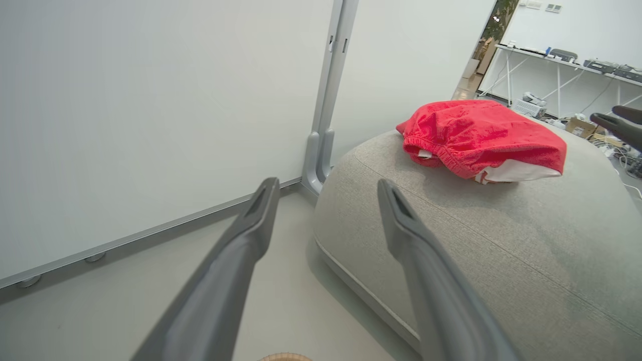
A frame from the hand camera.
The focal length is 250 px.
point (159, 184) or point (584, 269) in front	point (584, 269)
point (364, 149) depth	492 mm
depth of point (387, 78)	872 mm
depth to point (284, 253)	638 mm
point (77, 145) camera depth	371 mm
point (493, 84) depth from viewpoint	3520 mm
